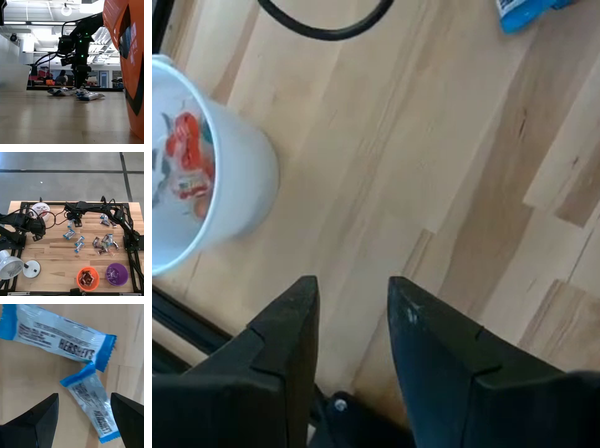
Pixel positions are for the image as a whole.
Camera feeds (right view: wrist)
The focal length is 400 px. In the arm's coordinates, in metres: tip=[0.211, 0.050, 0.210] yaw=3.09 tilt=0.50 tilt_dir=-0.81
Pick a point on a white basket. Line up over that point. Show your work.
White basket: at (156, 162)
Spot straight below the gripper: (439, 246)
Offset right in the image: about -0.245 m
Offset up in the image: about 0.075 m
Image right, in the arm's axes = (cos(yaw), sin(yaw)) = (cos(3.09), sin(3.09)) = (-0.999, 0.052)
Image up, in the arm's axes = (-sin(yaw), cos(yaw)) = (-0.052, -0.999)
Move = offset right * image right + offset up * image up = -0.245 * (-0.999, 0.052) + 0.075 * (-0.052, -0.999) = (0.241, -0.088) m
Goal = tip + move = (0.211, 0.050) + (0.241, -0.088) = (0.452, -0.038) m
Distance to move = sqrt(0.241^2 + (-0.088)^2) = 0.257 m
Lined up before the move (within 0.02 m)? 0.257 >= 0.02, so no
